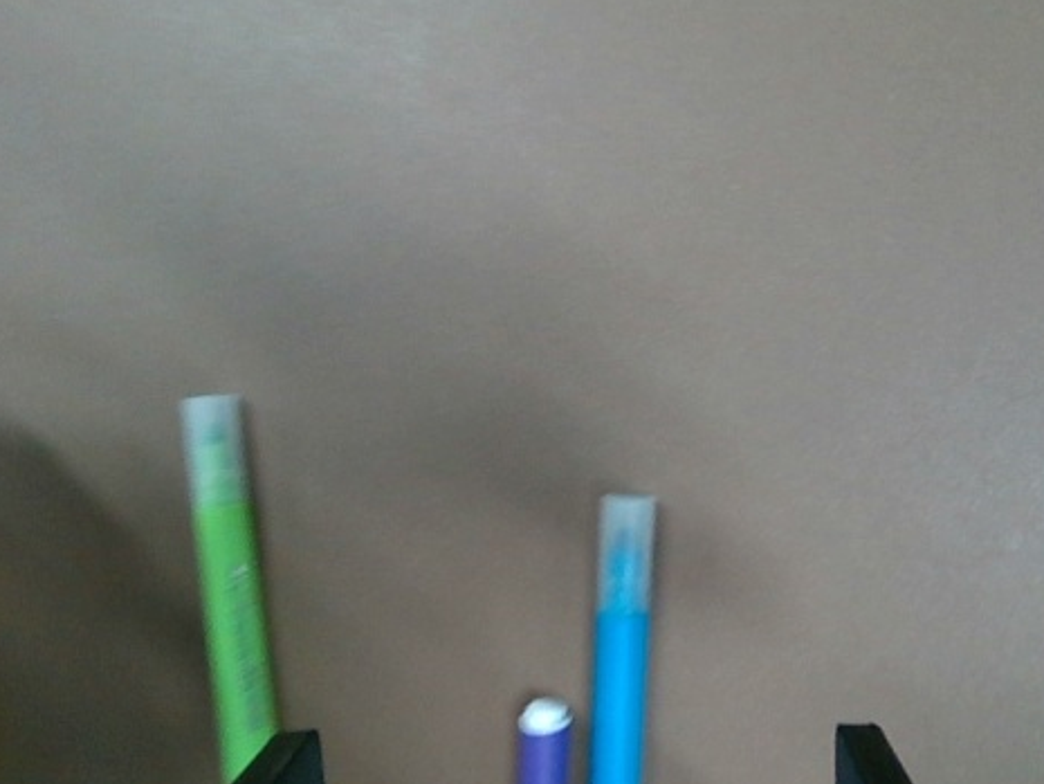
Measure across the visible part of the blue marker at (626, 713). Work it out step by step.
Actual span ~ 1.6 cm
Edge pixels: (592, 712), (646, 715)
Span in pixels = sqrt((646 - 592)**2 + (715 - 712)**2) = 54 px
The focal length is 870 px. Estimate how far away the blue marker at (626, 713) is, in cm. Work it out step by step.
Distance from the camera = focal length * actual span / span in pixels = 870 * 1.6 / 54 = 25.8 cm
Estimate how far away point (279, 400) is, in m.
0.275
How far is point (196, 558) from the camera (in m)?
0.280
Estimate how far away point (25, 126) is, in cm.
28.0
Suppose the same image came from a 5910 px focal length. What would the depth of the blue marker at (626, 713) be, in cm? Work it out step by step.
Distance from the camera = focal length * actual span / span in pixels = 5910 * 1.6 / 54 = 175.1 cm
